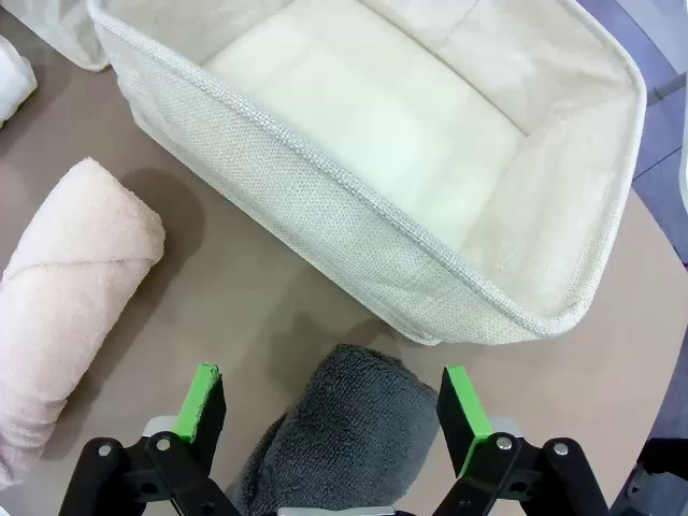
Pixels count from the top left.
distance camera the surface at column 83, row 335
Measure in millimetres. 173 mm or so.
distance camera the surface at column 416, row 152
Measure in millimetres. 275 mm or so.
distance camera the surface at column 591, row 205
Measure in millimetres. 177 mm or so.
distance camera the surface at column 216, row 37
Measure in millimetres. 241 mm or so.
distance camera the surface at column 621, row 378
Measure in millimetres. 298 mm or so.
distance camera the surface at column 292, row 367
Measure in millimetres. 241 mm or so.
